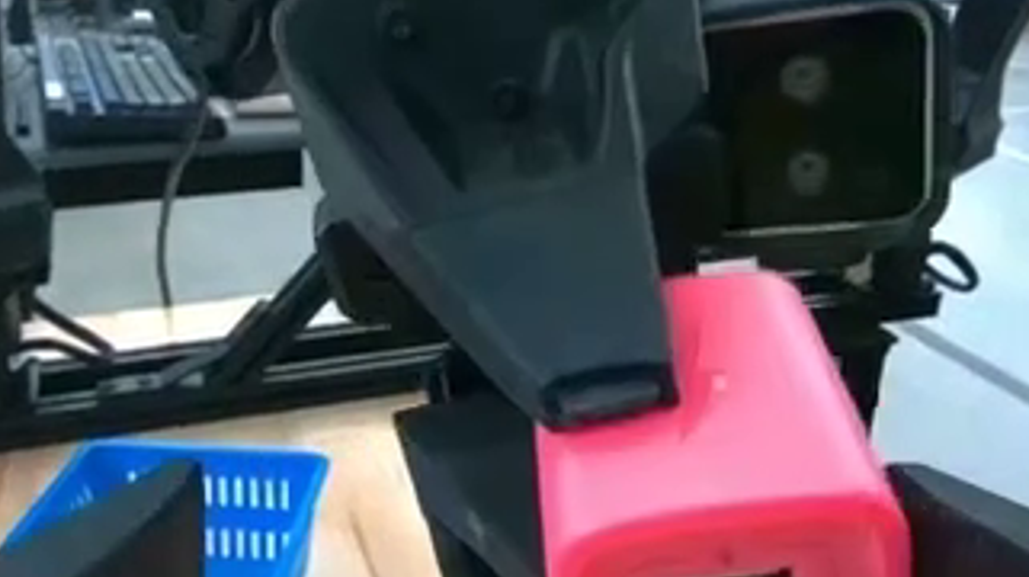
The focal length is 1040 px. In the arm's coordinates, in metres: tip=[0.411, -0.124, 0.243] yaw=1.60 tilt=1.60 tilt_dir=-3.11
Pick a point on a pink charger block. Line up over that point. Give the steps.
Pink charger block: pixel (729, 511)
Going straight down, the gripper lands at: (547, 508)
Offset right in the picture ≈ 0.013 m
Offset up in the picture ≈ -0.019 m
Picture right, in the arm's axes = (cos(yaw), sin(yaw)) = (cos(1.60), sin(1.60)) = (-0.029, 1.000)
Picture up, in the arm's axes = (-sin(yaw), cos(yaw)) = (-1.000, -0.029)
Move = offset right * picture right + offset up * picture up = 0.013 * (-0.029, 1.000) + (-0.019) * (-1.000, -0.029) = (0.019, 0.014) m
New position = tip + move = (0.411, -0.124) + (0.019, 0.014) = (0.430, -0.110) m
Distance to move = sqrt(0.019^2 + 0.014^2) = 0.024 m
Lined up already (within 0.02 m)? 0.024 >= 0.02, so no
